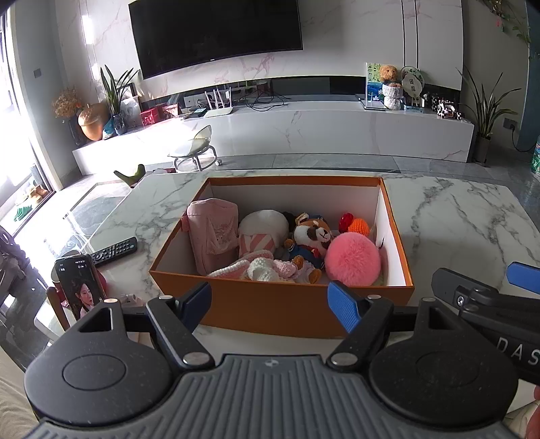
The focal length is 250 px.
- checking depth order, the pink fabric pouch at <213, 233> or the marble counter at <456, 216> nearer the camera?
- the pink fabric pouch
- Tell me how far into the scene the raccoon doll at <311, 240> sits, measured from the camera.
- 14.7 in
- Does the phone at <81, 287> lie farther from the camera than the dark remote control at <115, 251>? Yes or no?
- no
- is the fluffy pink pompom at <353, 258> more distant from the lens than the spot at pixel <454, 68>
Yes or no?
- no
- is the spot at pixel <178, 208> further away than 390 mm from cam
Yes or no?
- yes
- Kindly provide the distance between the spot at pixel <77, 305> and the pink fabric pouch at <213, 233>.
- 9.0 in
